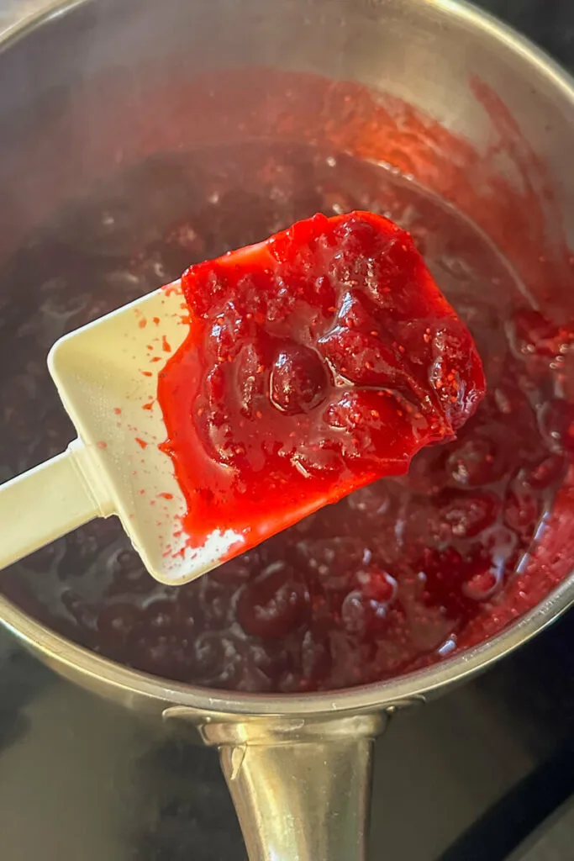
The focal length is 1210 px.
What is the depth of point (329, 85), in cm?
33.2
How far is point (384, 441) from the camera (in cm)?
24.4
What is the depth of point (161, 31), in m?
0.31
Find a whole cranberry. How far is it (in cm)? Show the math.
Position in the image: (273, 603)
Endpoints: (247, 633), (295, 575)
Size in pixels = sqrt((295 - 247)^2 + (633 - 575)^2) = 75 px
Real size: about 1.8 cm
Depth = focal length * real size / size in pixels = 1210 * 1.8 / 75 = 29.0 cm
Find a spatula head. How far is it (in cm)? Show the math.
Position in the image: (276, 405)
Endpoints: (97, 467), (444, 302)
Size in pixels = sqrt((444 - 97)^2 + (467 - 302)^2) = 384 px
Real size: about 7.9 cm
Depth = focal length * real size / size in pixels = 1210 * 7.9 / 384 = 24.9 cm
